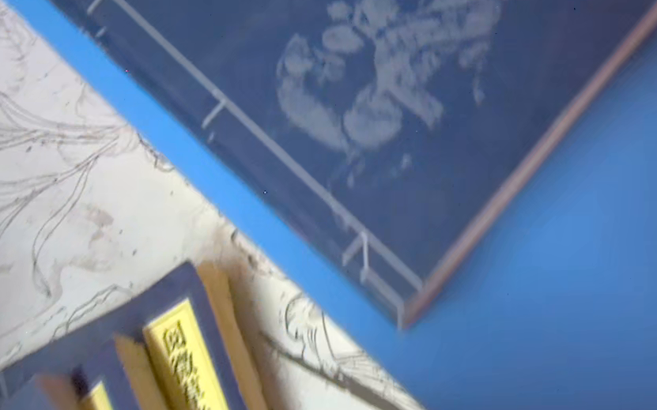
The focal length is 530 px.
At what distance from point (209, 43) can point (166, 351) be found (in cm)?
18.0

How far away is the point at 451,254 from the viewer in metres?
0.11

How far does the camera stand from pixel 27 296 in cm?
32.0

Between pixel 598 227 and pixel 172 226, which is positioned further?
pixel 172 226

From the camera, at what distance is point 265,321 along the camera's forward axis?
29.0 cm

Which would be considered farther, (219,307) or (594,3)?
(219,307)

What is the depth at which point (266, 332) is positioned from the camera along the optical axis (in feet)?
0.94

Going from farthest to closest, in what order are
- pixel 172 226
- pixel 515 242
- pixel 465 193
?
pixel 172 226
pixel 515 242
pixel 465 193

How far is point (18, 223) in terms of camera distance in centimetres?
33.7

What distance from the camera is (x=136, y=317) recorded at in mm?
285

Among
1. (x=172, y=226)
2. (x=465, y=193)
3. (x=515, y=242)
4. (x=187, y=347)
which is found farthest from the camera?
(x=172, y=226)

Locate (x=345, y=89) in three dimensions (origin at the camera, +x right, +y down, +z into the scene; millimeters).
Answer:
(5, -25, 126)

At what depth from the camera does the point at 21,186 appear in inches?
13.59

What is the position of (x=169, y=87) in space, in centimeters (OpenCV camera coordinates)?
(-3.8, -2.7, 13.9)

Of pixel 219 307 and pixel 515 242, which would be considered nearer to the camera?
pixel 515 242

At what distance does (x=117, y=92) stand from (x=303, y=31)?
0.232ft

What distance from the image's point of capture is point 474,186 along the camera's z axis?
0.368ft

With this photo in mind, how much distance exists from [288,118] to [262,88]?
0.034 feet

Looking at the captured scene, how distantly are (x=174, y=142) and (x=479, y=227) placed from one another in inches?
3.70

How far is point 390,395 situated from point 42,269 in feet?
0.67

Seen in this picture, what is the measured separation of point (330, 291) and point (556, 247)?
2.33 inches

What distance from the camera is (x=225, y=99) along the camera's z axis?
0.13 m

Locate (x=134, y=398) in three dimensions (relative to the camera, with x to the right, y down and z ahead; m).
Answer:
(-0.085, 0.082, 0.253)
